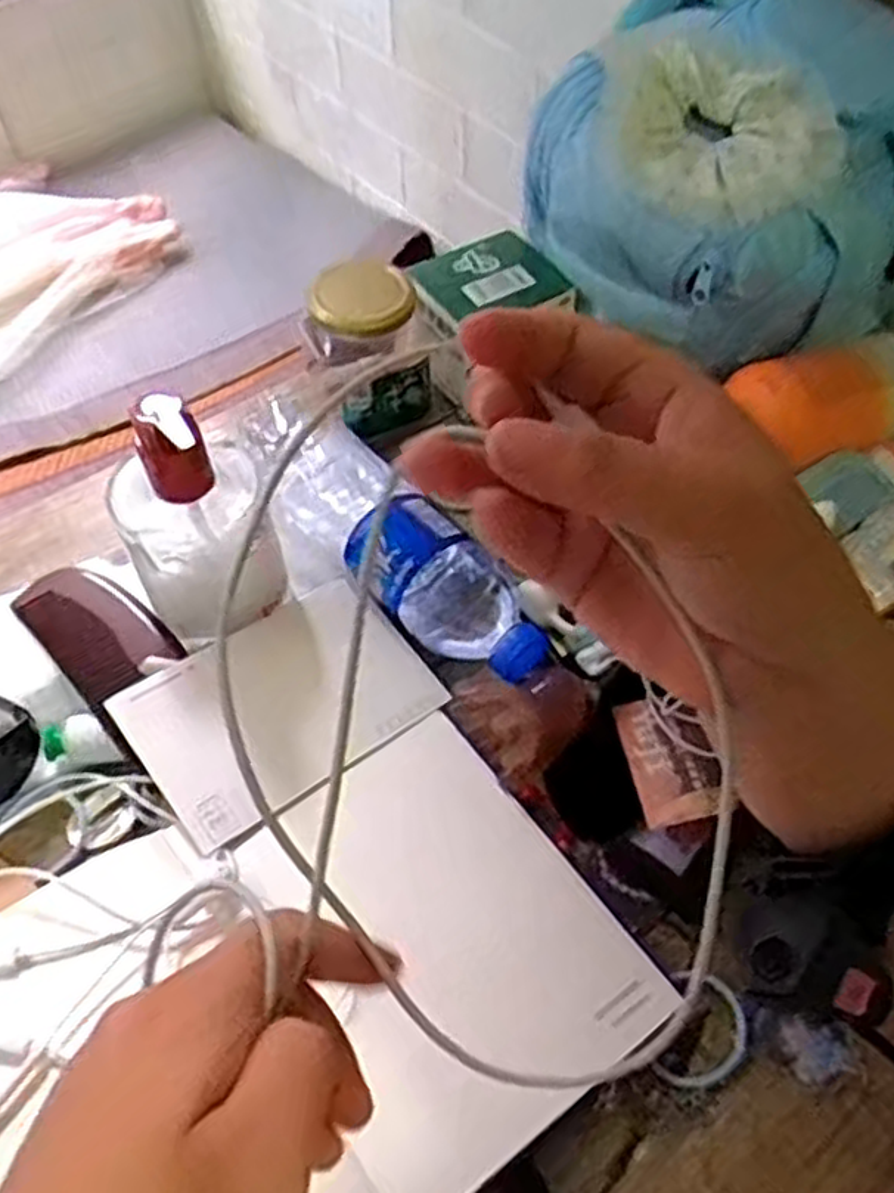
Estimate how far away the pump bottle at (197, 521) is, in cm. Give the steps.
Edge pixels: (142, 397), (251, 623)
Actual size ~ 12.7 cm
Size in the image = sqrt((251 - 142)**2 + (623 - 397)**2) = 251 px
Focal length ~ 940 px
Depth = focal length * actual size / size in the image = 940 * 12.7 / 251 = 47.6 cm
